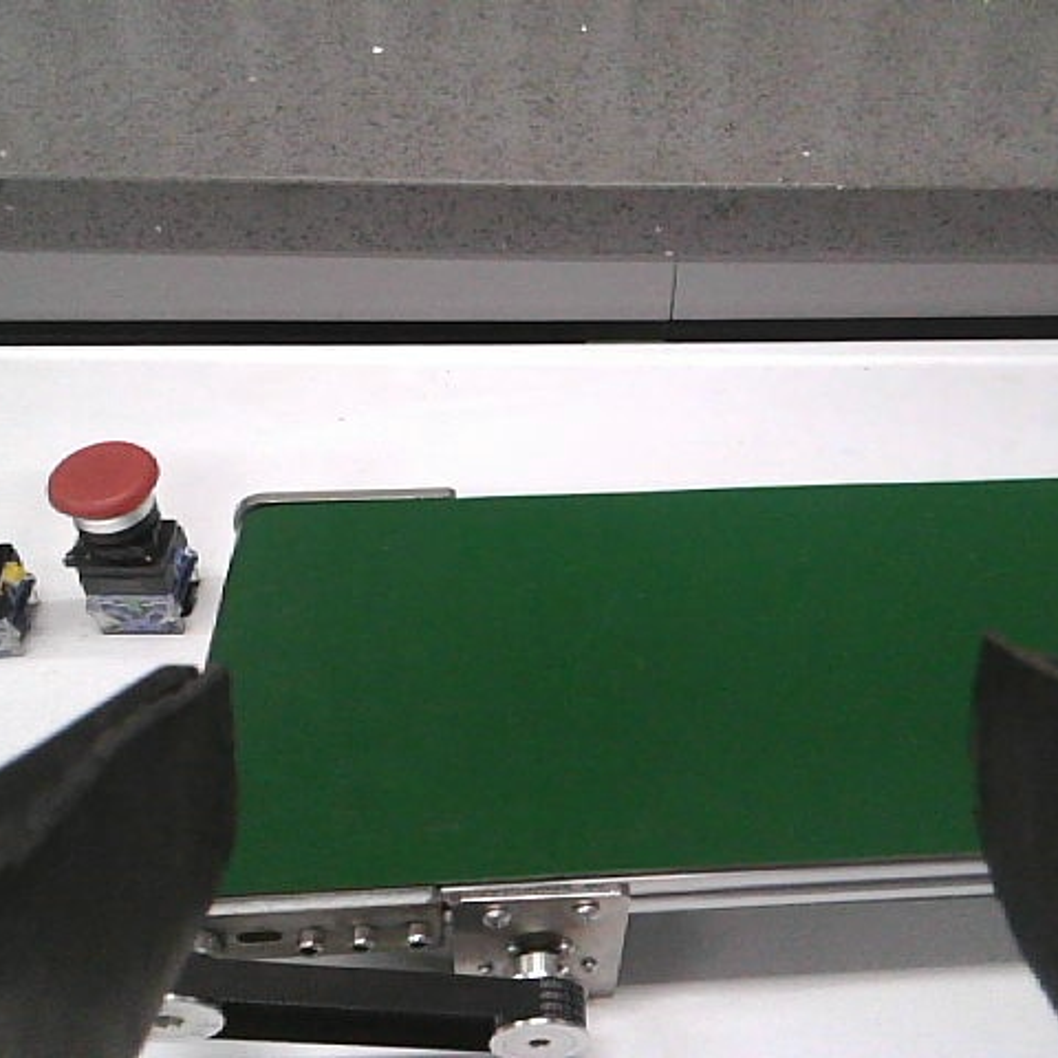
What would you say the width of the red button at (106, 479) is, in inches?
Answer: 1.5
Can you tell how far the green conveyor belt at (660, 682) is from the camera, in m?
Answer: 0.346
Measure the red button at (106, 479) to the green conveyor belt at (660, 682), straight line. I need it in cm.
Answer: 21.9
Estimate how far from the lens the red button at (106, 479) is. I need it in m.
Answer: 0.402
